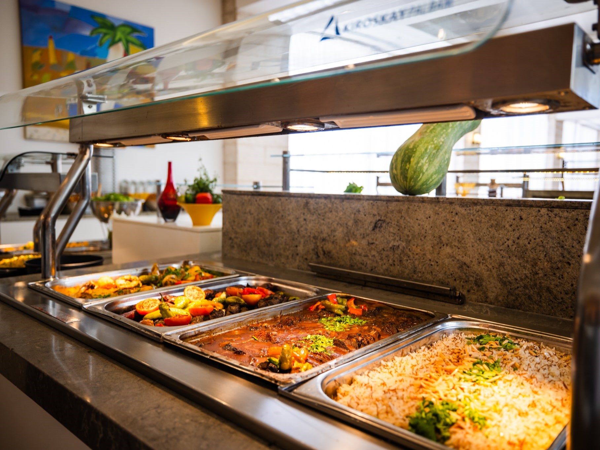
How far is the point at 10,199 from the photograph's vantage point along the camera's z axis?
298 cm

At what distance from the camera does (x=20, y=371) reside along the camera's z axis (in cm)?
107

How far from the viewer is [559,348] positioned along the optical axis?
3.56ft

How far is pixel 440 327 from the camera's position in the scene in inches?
47.8

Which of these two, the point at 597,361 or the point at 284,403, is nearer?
the point at 597,361

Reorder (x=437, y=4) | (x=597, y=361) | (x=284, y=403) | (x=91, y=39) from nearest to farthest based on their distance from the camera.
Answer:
(x=597, y=361), (x=437, y=4), (x=284, y=403), (x=91, y=39)

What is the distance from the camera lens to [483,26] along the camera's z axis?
2.00 ft

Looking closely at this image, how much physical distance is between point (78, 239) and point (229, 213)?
125 inches

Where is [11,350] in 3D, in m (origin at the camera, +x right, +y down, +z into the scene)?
(-0.67, 0.29, 1.10)

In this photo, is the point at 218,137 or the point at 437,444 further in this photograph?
the point at 218,137

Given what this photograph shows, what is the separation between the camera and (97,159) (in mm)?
4597

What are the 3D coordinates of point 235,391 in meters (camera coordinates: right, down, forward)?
(-0.11, 0.30, 0.83)

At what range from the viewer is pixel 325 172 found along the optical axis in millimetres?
2351

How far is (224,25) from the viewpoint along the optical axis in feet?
2.90

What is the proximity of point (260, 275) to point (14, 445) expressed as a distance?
0.93 m

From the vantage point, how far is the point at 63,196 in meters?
1.67

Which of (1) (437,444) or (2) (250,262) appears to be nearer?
(1) (437,444)

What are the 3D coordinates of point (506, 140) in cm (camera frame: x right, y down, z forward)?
(412, -168, 924)

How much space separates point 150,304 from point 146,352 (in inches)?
14.7

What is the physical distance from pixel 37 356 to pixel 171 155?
538cm

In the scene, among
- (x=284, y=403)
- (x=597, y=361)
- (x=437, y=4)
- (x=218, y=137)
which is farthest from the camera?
(x=218, y=137)

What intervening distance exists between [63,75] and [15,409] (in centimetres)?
472

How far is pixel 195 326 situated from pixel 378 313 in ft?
1.79
